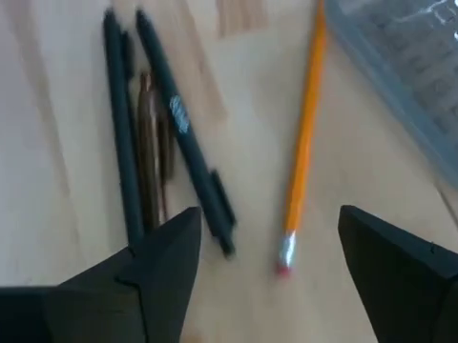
Operator: Before grasping the thin brown pen @ (151,124), does the gripper need to go left? True or false?
Robot: true
Operator: How far does the arm still need to advance before the fingertips are even with the orange pencil @ (301,143)?
Robot: Something like 6.2 cm.
Operator: wrist cam: the orange pencil @ (301,143) above or below the jaws' center line, how far
Robot: I'd say 1.3 cm up.
